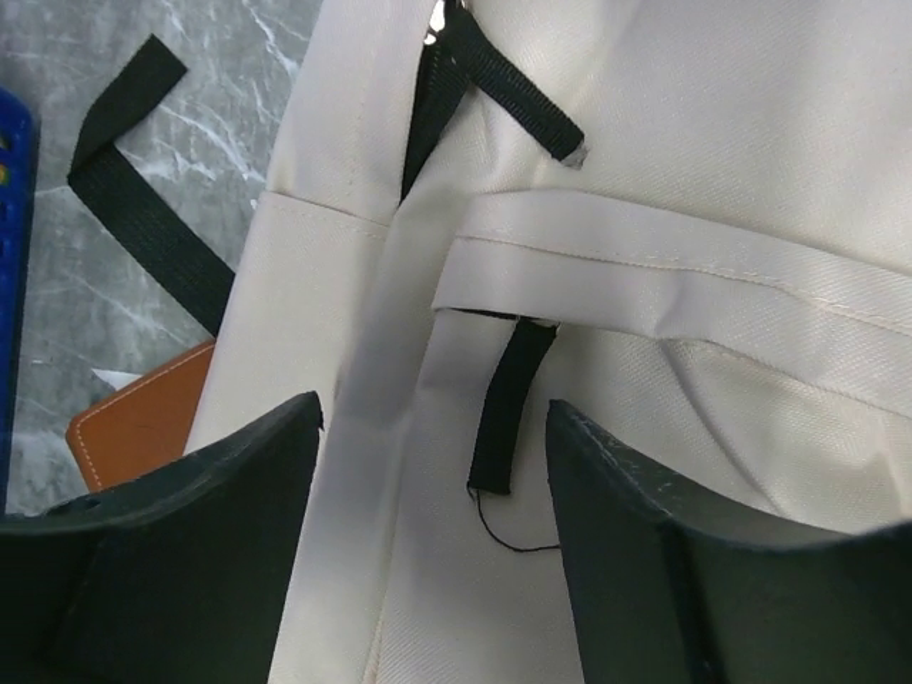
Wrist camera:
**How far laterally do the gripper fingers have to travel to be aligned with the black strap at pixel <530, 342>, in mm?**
Approximately 25 millimeters right.

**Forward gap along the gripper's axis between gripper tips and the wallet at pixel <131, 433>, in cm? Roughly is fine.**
That'd be 3 centimeters.

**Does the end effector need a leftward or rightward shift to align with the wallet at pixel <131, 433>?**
Should be left.

